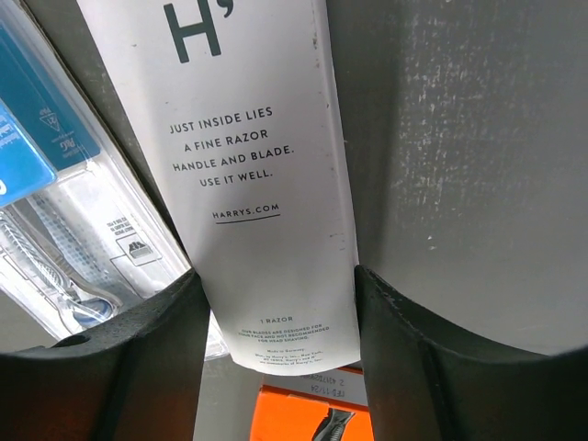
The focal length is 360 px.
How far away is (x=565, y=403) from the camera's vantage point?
4.1cm

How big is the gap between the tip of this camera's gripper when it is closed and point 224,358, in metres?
0.083

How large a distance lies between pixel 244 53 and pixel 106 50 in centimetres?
3.8

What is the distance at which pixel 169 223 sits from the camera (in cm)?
15.4

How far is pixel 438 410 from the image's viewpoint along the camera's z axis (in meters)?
0.067

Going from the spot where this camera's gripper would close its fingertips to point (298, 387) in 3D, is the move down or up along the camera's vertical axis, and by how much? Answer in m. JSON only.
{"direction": "down", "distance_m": 0.060}

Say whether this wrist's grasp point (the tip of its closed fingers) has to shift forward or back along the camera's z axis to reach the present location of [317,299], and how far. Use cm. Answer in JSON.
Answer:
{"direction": "back", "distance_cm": 2.6}

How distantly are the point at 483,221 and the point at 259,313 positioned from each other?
9.3 centimetres

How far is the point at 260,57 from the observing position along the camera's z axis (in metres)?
0.091

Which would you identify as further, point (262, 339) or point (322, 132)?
point (262, 339)

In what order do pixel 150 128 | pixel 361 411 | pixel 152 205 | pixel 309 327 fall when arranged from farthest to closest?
pixel 361 411, pixel 152 205, pixel 309 327, pixel 150 128

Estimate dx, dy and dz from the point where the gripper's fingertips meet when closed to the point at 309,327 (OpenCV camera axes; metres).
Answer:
(0.009, 0.017, -0.022)

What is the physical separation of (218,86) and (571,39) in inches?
4.11

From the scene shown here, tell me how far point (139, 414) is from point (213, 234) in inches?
2.15

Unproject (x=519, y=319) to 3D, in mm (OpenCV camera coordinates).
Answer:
(103, 44, 163)

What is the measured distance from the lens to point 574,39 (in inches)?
4.16

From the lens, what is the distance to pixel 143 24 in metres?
0.089

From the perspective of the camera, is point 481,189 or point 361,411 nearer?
point 481,189

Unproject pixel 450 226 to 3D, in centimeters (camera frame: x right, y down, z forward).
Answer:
(6.2, 0.1, 14.2)

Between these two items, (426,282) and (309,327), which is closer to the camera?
(309,327)

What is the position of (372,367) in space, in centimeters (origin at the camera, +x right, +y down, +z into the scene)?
(2.6, 4.7, 11.9)

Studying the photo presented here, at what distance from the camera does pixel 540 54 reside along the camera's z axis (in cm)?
10.8

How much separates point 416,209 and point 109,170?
122 millimetres

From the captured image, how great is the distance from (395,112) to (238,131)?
5.6 centimetres

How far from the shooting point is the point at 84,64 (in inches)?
4.88

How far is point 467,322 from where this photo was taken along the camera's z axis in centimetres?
16.7

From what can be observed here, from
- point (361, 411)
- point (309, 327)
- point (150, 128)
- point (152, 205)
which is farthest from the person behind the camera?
point (361, 411)
